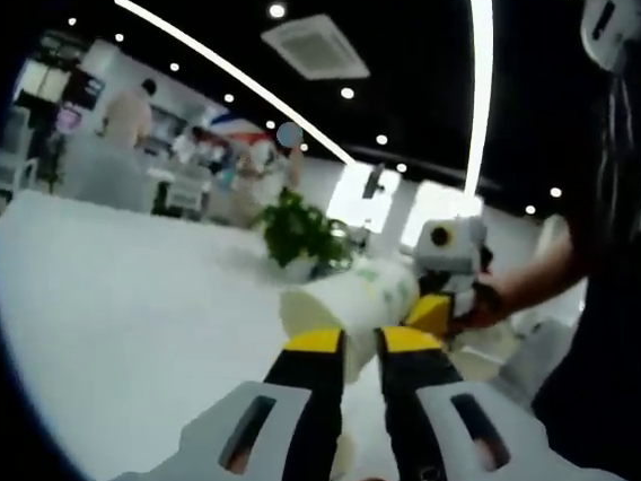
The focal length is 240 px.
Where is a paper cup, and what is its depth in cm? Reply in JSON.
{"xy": [361, 299], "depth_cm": 13.0}
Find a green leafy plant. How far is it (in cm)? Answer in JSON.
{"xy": [299, 229], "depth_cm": 74.6}
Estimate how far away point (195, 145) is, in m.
4.178
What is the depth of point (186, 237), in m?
0.775
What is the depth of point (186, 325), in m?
0.339
